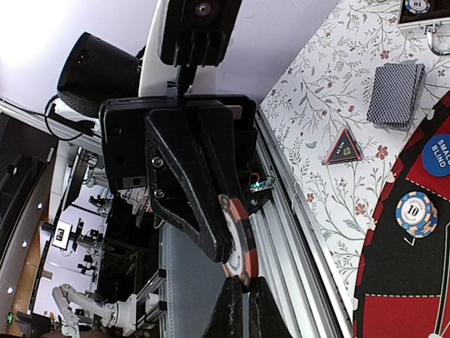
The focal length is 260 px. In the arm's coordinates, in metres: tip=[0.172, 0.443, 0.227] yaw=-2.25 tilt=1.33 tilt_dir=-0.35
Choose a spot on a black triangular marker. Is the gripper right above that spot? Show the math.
Black triangular marker: pixel (344, 150)
Spot straight below the gripper: (418, 290)
Gap right in the image: about -0.035 m
Gap up in the image: about 0.208 m
Image right, in the arm's axes = (cos(yaw), sin(yaw)) = (cos(-2.25), sin(-2.25)) = (-0.628, -0.778)
Image up, in the arm's axes = (-sin(yaw), cos(yaw)) = (0.778, -0.628)
Move = gap right * image right + gap up * image up = -0.035 * (-0.628, -0.778) + 0.208 * (0.778, -0.628) = (0.184, -0.103) m
Target = tip + move = (0.172, 0.443) + (0.184, -0.103) = (0.356, 0.340) m
Distance to move = sqrt(0.184^2 + (-0.103)^2) = 0.211 m
Lined up (within 0.02 m)? 0.211 >= 0.02, so no
